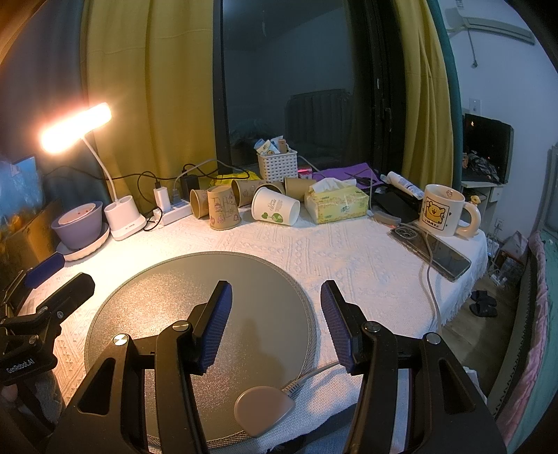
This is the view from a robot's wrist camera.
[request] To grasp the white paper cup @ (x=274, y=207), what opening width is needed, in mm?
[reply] 60
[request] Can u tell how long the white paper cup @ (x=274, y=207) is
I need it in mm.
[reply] 97
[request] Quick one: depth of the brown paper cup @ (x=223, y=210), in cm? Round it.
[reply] 43
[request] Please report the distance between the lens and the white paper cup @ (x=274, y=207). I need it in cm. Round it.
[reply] 42
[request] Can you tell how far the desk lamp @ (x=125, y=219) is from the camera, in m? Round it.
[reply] 0.46
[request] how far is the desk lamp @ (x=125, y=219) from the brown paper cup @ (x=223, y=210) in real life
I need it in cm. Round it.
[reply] 29
